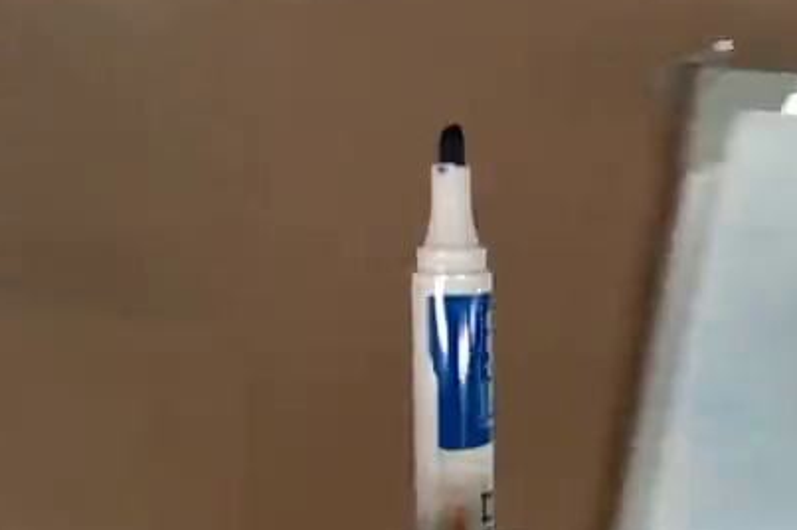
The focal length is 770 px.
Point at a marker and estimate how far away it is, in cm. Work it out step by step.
Pixel: (449, 279)
Edges: (416, 460), (493, 459)
Size in the image = sqrt((493 - 416)^2 + (460 - 459)^2) = 77 px
Real size ≈ 1.4 cm
Depth = focal length * real size / size in the image = 770 * 1.4 / 77 = 14.0 cm
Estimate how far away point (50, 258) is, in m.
0.372
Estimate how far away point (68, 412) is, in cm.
40.4
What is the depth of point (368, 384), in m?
0.398
